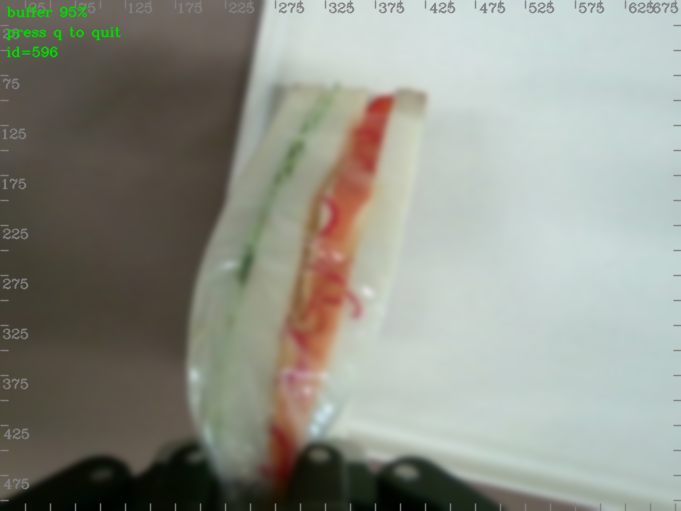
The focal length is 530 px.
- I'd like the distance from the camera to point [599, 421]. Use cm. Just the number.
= 28.1
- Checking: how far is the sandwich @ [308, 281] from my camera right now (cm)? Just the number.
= 13.3
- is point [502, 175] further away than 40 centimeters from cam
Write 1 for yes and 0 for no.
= 0
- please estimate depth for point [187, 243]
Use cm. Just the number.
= 24.5
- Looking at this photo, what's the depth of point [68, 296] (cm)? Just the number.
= 25.6
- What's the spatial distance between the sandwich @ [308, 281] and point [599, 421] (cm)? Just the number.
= 22.1
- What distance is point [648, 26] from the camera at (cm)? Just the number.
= 20.9
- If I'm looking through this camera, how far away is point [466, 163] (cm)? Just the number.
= 22.9
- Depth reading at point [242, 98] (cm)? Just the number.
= 22.0
